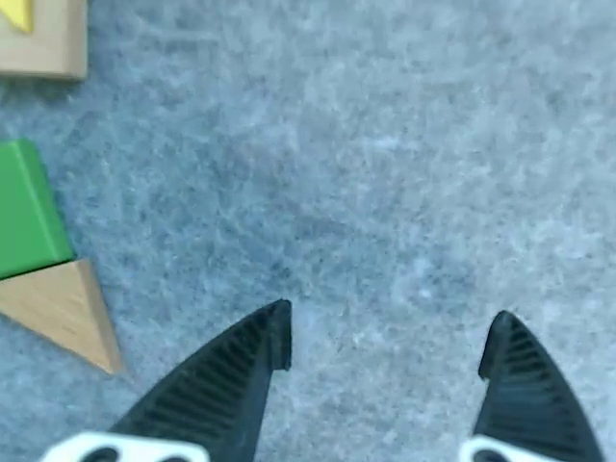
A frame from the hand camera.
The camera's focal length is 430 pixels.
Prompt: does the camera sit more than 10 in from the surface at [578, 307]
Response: no

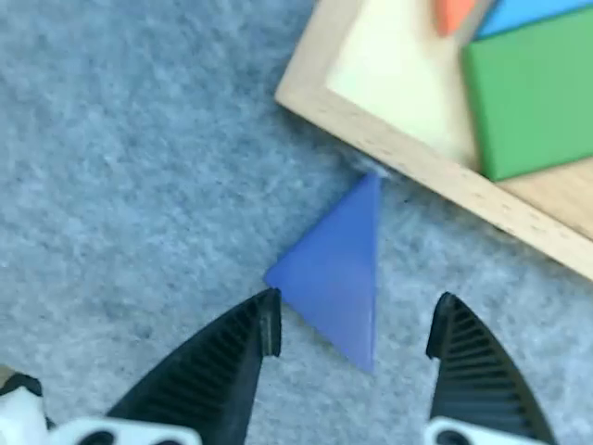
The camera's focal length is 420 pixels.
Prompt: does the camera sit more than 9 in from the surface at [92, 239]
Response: no

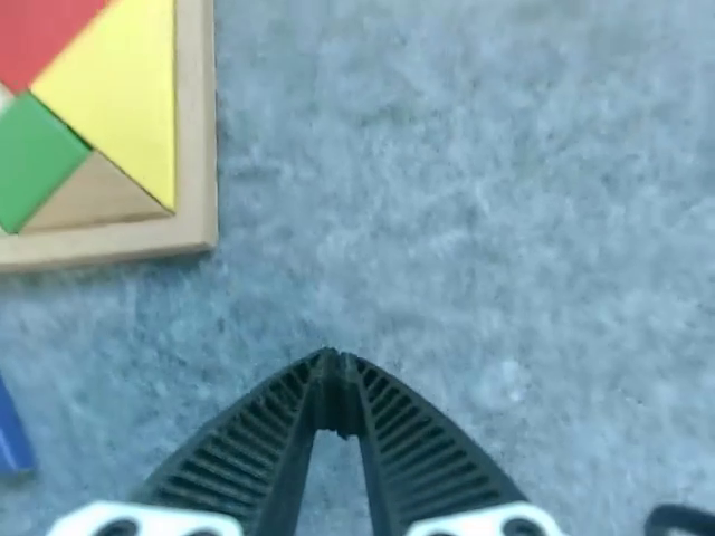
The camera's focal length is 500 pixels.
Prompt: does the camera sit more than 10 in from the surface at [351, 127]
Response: no

